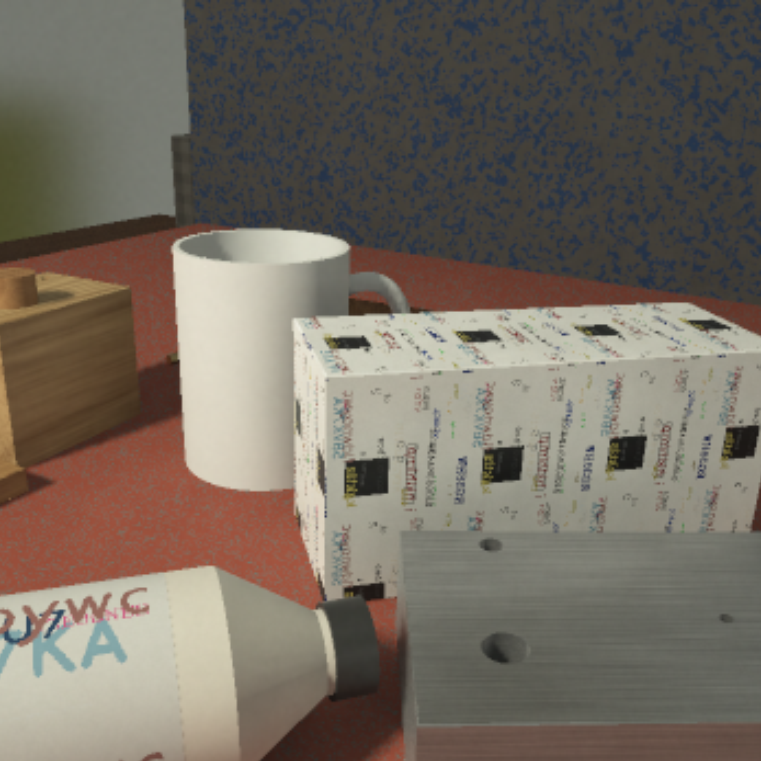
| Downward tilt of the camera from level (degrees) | 20 deg |
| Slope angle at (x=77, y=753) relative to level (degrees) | 77 deg |
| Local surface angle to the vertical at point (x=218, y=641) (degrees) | 53 deg |
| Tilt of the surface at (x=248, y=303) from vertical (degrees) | 0 deg |
